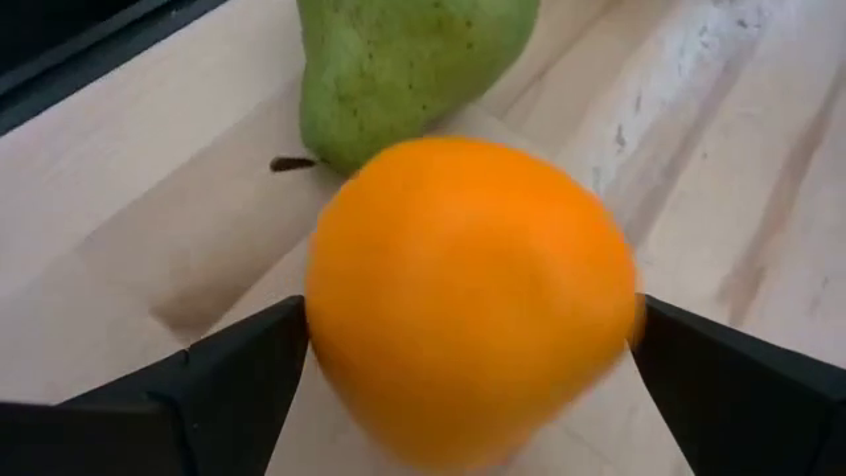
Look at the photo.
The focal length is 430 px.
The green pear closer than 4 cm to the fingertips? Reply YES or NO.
NO
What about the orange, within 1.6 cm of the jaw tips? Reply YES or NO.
NO
